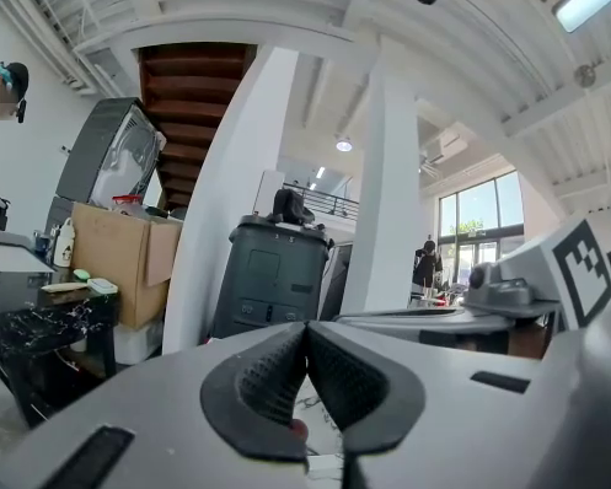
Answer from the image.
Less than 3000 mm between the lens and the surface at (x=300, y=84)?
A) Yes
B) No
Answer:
B
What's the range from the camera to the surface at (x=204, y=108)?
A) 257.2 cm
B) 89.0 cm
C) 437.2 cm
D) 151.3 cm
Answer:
D
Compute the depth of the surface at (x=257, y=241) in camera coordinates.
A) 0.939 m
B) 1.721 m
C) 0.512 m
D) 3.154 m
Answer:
A
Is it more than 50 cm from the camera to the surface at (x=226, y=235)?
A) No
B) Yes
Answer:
B
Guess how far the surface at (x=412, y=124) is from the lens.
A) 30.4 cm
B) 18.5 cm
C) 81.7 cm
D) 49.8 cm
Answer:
C
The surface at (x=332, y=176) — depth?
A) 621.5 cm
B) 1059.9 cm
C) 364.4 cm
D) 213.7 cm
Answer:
A
